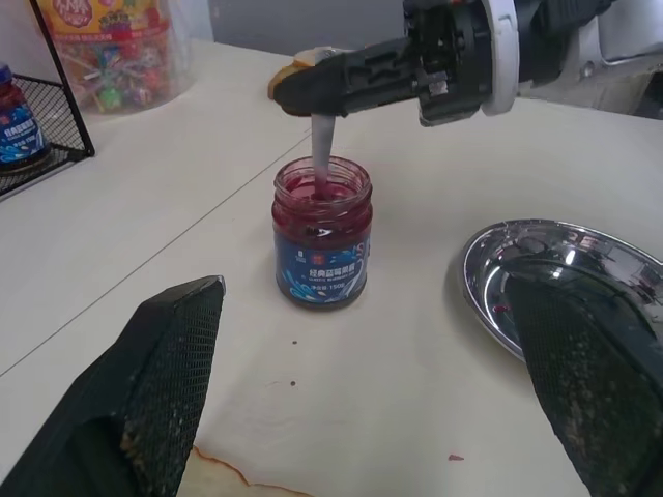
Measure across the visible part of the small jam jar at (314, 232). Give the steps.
Actual span ~ 5.2 cm
Endpoints: (275, 232), (369, 232)
Apparent span = 369 - 275 = 94 px
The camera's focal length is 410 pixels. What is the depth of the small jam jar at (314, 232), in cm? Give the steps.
Depth = focal length * actual span / apparent span = 410 * 5.2 / 94 = 22.7 cm
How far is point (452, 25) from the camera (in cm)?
17.4
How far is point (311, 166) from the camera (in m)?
0.233
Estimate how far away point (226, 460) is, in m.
0.188
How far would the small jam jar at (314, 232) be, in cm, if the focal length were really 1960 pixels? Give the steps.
Depth = focal length * actual span / apparent span = 1960 * 5.2 / 94 = 108.4 cm
